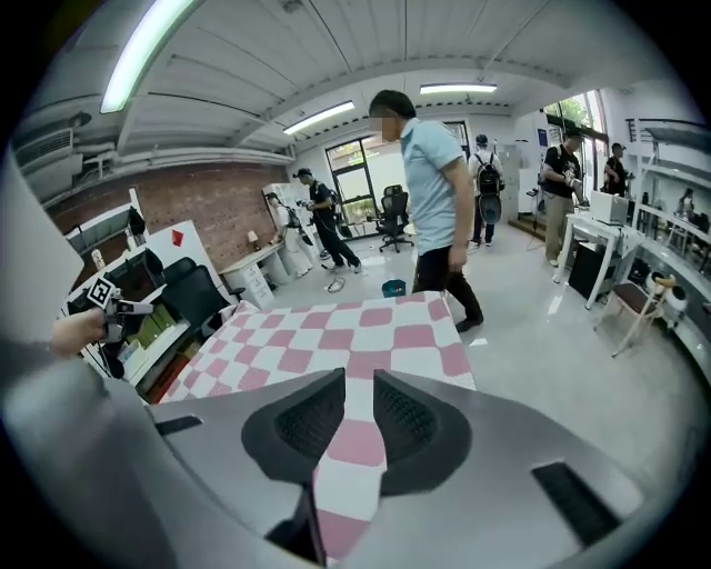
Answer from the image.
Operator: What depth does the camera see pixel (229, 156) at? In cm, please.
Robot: 217.3
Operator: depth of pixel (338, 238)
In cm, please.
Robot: 271.5
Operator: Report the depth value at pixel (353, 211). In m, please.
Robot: 4.889
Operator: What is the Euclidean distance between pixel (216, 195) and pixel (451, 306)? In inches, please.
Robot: 158.1
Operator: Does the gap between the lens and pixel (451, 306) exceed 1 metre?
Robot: yes
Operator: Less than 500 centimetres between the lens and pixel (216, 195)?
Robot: yes
